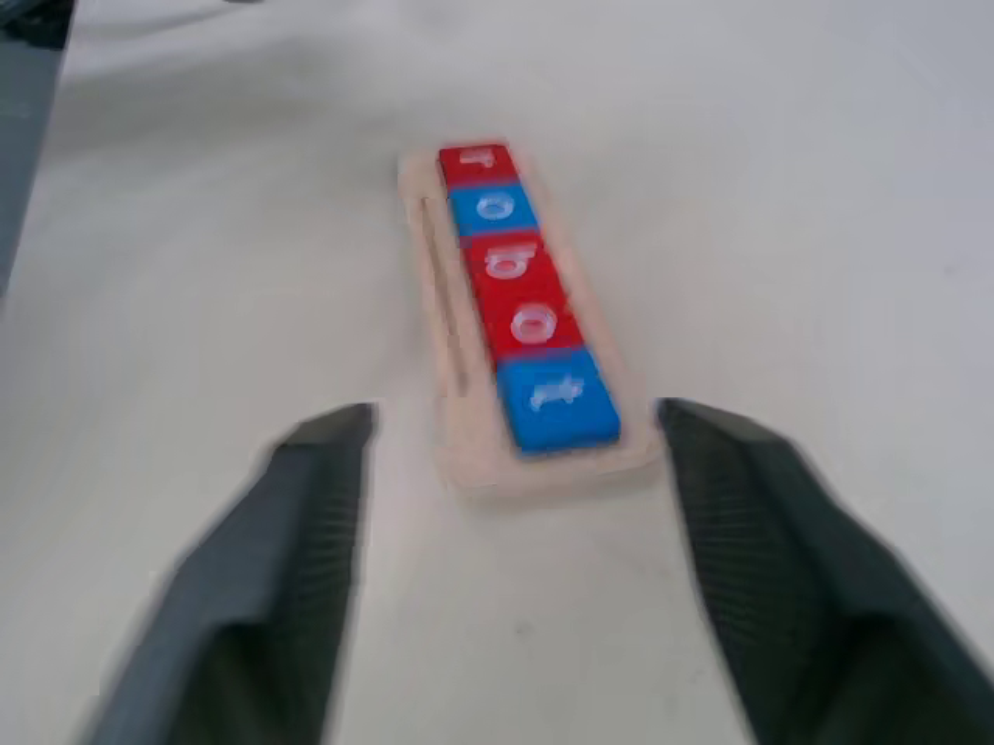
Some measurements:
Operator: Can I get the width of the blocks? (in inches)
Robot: 1.2 in
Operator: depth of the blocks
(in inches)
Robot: 8.0 in
